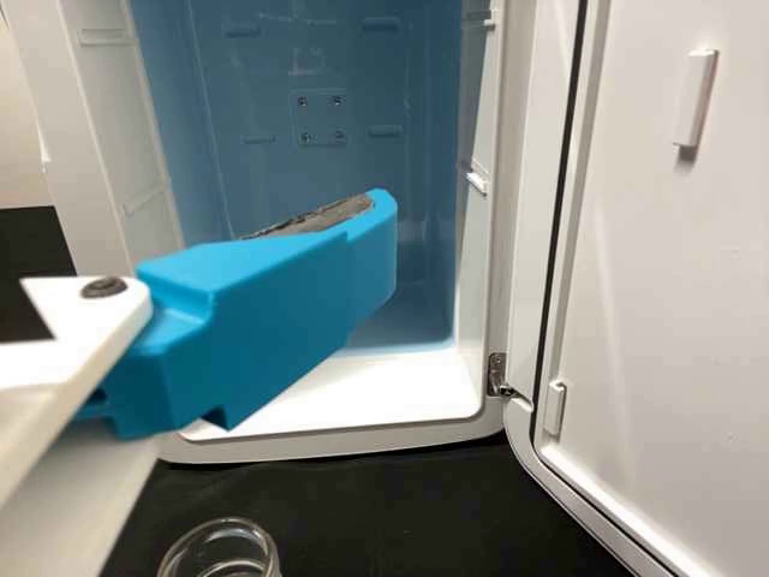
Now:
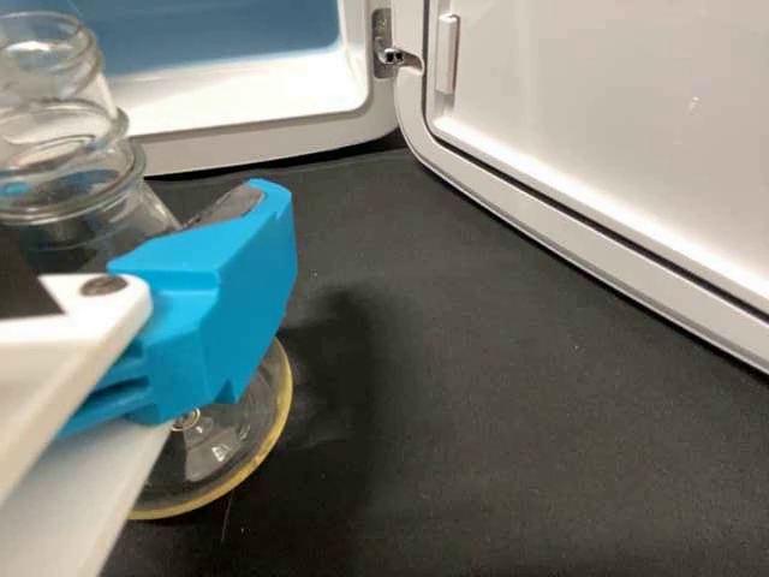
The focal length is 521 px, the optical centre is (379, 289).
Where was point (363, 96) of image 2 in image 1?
[475, 408]
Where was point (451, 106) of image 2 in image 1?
[556, 441]
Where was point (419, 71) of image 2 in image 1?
[529, 407]
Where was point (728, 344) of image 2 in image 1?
out of view
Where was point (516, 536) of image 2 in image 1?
out of view
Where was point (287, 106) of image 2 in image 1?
[411, 408]
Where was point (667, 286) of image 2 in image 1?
out of view
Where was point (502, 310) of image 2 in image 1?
out of view
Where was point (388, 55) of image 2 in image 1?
[502, 389]
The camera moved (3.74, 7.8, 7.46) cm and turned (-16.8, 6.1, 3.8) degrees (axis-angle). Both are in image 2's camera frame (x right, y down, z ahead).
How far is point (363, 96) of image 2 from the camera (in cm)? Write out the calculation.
In image 1: (475, 408)
Lens distortion: small
Without the rotation = (475, 408) rotated by (16.8, -6.1, -3.8) degrees = (419, 248)
Parallax in y = 248 − 96 = 152 px
Pixels from centre = 248 − 289 = -41 px
Depth = (focal length × move down − pixels from centre × move ahead) ÷ parallax = (521 × 7.8 − (-41) × 7.46) ÷ 152 = (4063.8 − (-305.86)) ÷ 152 = 4369.66 ÷ 152 = 28.7 cm
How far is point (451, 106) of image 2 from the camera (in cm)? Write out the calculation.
In image 1: (556, 441)
Lens distortion: small
Without the rotation = (556, 441) rotated by (16.8, -6.1, -3.8) degrees = (495, 273)
Parallax in y = 273 − 106 = 167 px
Pixels from centre = 273 − 289 = -16 px
Depth = (focal length × move down − pixels from centre × move ahead) ÷ parallax = (521 × 7.8 − (-16) × 7.46) ÷ 167 = (4063.8 − (-119.36)) ÷ 167 = 4183.16 ÷ 167 = 25.0 cm
